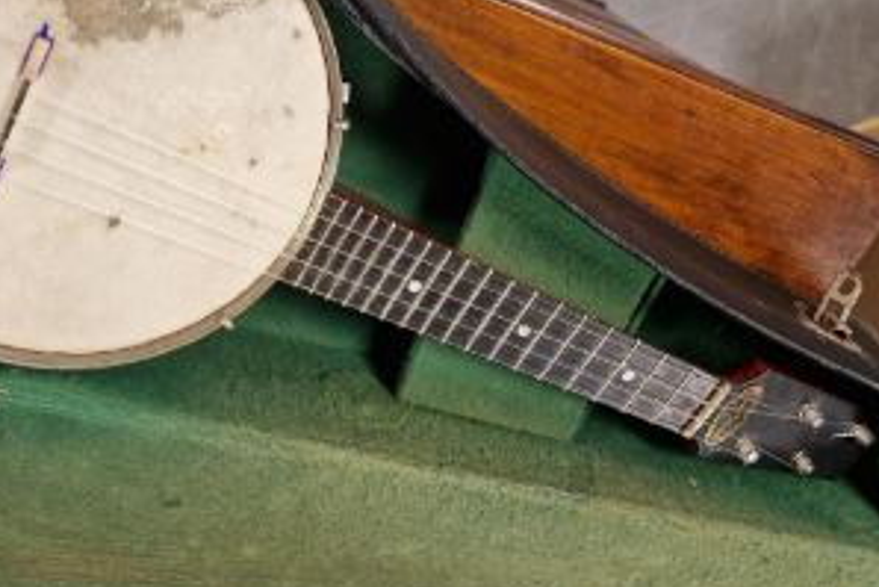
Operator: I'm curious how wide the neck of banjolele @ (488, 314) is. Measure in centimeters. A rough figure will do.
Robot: Approximately 4 cm.
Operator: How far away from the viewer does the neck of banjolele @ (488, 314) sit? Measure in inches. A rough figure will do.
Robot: Approximately 32 in.
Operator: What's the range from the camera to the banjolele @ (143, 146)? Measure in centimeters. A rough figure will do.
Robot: Maybe 76 cm.
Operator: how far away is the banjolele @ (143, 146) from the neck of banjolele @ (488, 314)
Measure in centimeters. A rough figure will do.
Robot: 19 cm or so.
